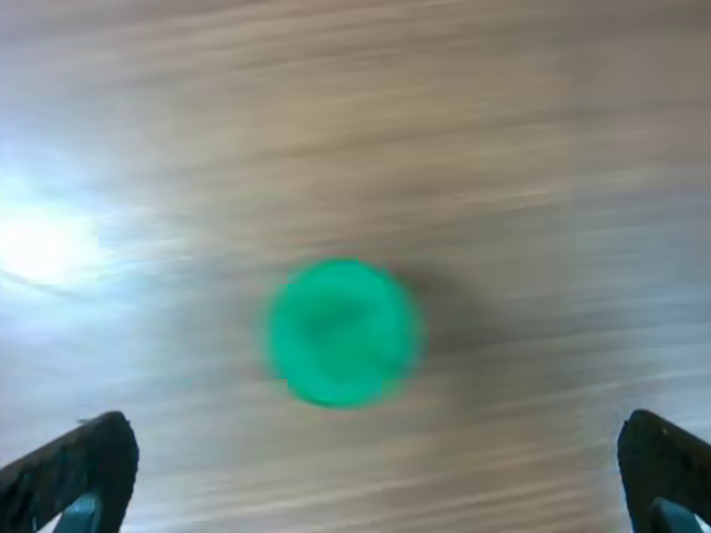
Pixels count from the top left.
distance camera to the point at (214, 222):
30.3 centimetres
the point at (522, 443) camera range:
29.0 centimetres
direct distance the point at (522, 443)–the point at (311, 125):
23.8 centimetres
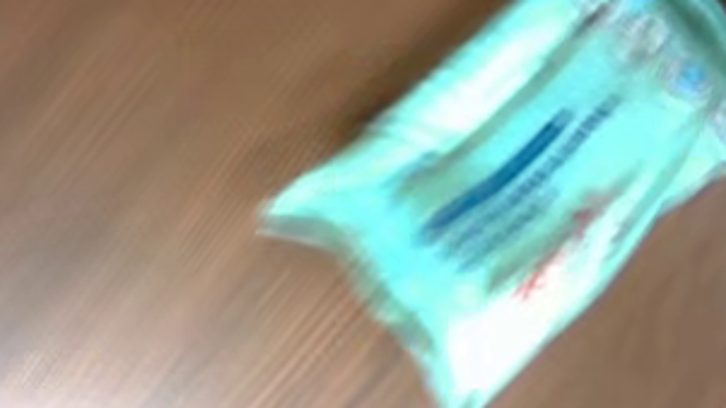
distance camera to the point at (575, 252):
20.2 centimetres
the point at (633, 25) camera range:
21.4 centimetres
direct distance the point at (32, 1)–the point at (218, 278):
10.8 centimetres
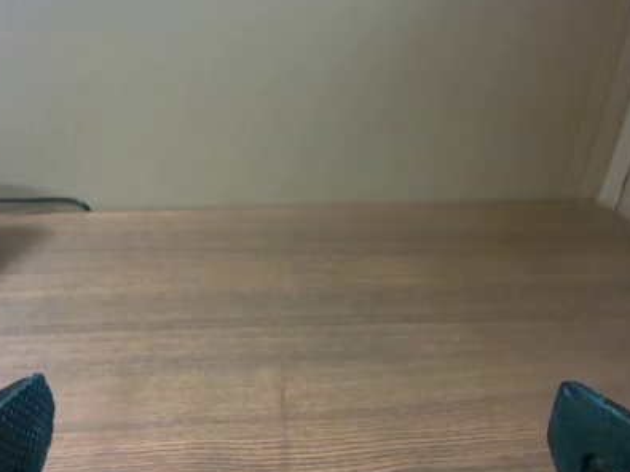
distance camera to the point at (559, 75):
64.7 centimetres
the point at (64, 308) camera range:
43.6 centimetres
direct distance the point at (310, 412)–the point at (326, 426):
1.6 centimetres
